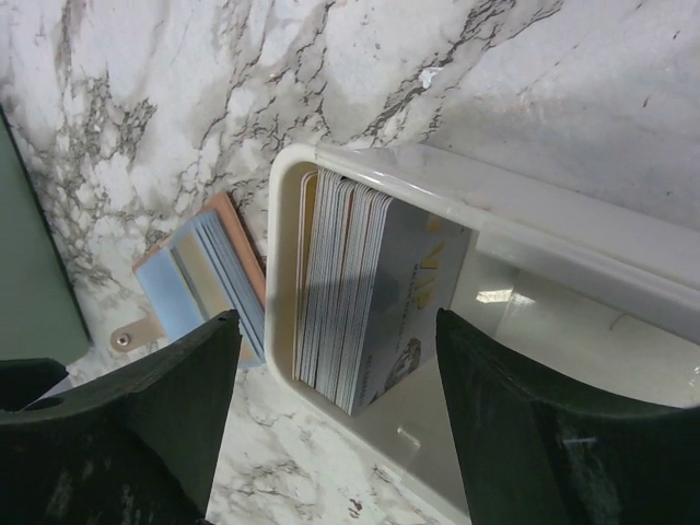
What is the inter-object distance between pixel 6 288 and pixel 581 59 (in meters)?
0.533

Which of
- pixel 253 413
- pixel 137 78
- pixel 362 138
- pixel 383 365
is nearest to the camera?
pixel 383 365

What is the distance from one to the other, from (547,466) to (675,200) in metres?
0.098

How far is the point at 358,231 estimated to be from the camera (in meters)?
0.116

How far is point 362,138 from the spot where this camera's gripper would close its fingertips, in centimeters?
7.9

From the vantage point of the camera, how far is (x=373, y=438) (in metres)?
0.146

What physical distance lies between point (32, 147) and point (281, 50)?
367 mm

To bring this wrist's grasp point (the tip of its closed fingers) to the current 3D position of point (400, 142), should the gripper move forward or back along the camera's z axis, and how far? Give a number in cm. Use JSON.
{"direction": "forward", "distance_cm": 2.0}

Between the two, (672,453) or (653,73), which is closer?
(672,453)

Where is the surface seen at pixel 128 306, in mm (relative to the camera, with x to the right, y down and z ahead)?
(-214, 39, 406)

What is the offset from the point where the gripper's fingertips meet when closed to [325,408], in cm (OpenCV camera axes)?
(-0.4, 3.1, 0.3)

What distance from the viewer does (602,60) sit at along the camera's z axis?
0.396 feet

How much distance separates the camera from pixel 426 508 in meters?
0.236

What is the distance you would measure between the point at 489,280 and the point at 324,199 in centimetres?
7.7

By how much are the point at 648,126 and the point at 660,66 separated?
1.5cm

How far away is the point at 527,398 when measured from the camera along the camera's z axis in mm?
74

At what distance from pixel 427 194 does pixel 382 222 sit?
15 millimetres

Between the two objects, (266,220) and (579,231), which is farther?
(266,220)

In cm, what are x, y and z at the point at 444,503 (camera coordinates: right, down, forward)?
(2.8, 7.4, 13.3)

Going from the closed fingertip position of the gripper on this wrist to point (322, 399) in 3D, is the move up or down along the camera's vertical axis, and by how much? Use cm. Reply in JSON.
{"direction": "down", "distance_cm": 2.9}

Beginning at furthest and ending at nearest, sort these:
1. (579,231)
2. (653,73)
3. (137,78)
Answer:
(137,78)
(653,73)
(579,231)

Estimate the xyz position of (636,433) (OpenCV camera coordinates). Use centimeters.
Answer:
(3.0, 1.8, 4.5)

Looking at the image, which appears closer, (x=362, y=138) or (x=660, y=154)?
(x=660, y=154)

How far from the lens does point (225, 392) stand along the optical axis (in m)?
0.132

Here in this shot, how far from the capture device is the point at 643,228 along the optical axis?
0.372 ft

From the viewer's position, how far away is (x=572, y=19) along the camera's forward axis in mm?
122

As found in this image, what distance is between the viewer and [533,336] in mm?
161
